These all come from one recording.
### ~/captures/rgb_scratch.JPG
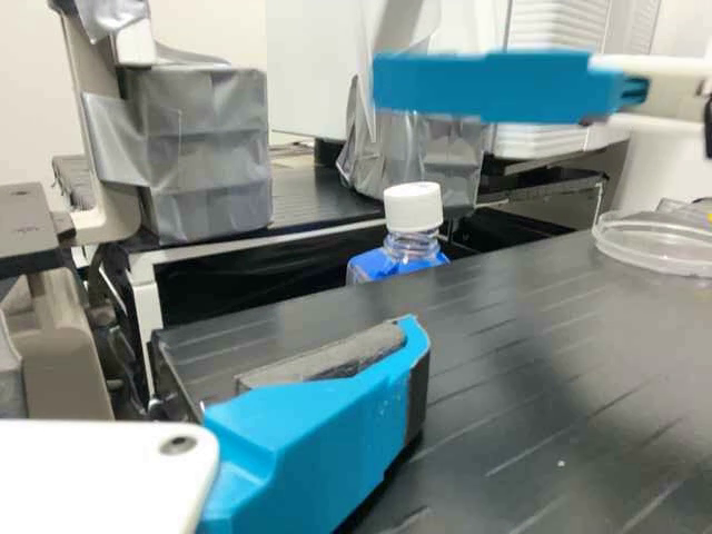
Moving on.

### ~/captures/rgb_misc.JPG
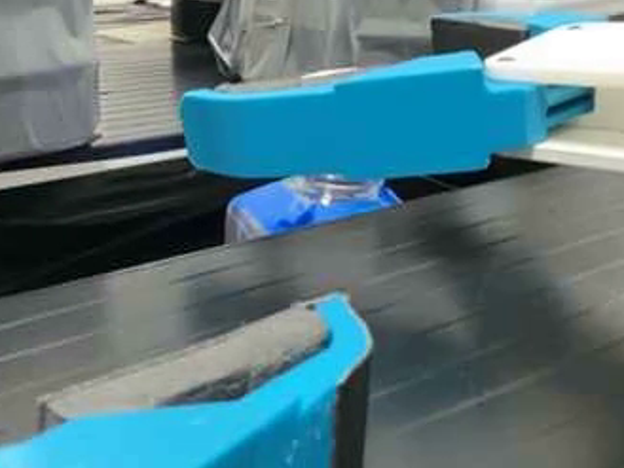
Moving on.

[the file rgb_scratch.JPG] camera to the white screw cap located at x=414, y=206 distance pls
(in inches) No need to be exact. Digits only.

13

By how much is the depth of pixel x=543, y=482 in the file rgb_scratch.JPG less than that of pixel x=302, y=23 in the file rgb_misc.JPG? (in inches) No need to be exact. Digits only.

11

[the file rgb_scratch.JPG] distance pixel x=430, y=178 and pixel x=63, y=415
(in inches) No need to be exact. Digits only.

13

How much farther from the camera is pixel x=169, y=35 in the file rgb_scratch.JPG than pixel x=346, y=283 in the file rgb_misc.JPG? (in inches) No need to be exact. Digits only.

28

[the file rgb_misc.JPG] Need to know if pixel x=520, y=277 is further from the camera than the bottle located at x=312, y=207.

No

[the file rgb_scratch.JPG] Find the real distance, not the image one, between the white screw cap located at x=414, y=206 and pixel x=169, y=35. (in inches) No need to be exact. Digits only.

35

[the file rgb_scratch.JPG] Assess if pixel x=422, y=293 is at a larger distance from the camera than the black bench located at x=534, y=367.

Yes

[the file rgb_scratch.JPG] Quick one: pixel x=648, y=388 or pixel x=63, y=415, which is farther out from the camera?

pixel x=63, y=415

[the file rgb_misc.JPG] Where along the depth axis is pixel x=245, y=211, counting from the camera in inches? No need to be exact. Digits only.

14

